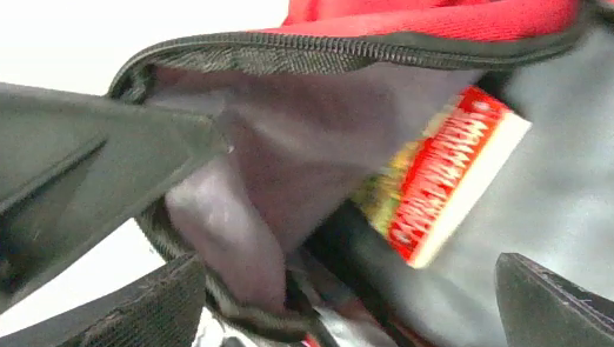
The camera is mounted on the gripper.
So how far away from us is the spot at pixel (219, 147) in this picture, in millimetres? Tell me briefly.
The camera is 169 mm from the spot at pixel (219, 147).
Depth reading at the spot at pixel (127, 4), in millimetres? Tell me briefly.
Depth: 518 mm.
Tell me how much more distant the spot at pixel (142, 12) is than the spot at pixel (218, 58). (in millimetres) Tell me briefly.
It's 365 mm farther away.
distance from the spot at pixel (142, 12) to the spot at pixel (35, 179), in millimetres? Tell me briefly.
They're about 419 mm apart.
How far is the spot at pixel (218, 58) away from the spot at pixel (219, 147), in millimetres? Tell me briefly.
Roughly 28 mm.
